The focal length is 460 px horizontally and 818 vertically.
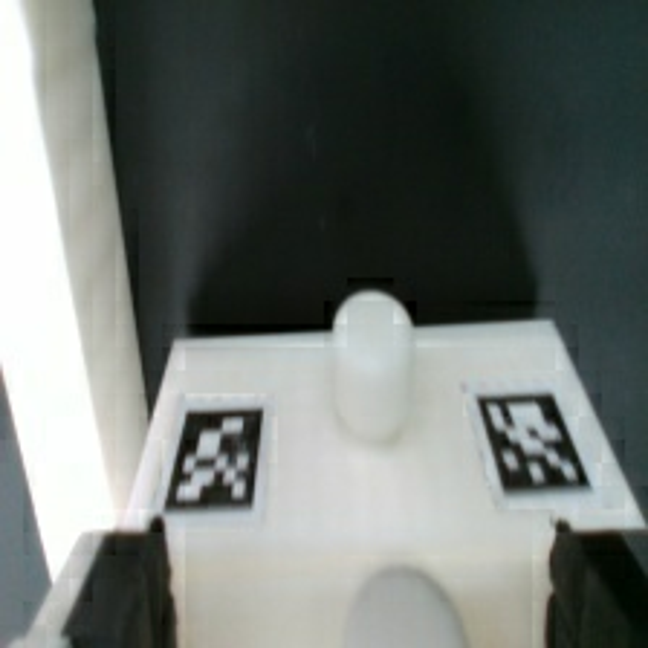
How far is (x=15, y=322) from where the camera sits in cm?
10.2

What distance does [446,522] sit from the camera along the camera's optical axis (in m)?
0.089

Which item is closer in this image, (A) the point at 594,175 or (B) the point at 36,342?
(B) the point at 36,342

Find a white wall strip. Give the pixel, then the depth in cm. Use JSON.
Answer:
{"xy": [59, 290], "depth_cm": 10.1}

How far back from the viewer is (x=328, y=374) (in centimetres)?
10.8

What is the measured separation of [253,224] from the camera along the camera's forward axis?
0.420 feet

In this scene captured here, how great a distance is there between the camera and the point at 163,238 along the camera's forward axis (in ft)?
0.422

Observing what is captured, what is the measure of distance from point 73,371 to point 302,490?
0.058 m

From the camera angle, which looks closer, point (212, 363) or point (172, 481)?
point (172, 481)

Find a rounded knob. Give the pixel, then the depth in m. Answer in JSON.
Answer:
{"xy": [368, 363], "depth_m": 0.096}

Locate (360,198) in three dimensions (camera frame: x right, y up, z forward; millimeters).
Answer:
(9, 19, 126)

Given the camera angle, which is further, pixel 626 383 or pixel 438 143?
pixel 626 383

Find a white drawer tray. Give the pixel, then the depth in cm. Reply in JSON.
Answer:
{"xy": [363, 478], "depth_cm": 9.4}

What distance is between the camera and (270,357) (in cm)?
12.0

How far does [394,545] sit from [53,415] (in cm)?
8.3

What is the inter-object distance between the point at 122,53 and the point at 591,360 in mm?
142

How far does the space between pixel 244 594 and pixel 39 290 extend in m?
0.059

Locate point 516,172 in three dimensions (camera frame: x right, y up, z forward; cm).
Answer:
(5.1, 2.3, 12.5)

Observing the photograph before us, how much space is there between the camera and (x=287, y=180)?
12.5cm

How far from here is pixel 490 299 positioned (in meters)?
0.135
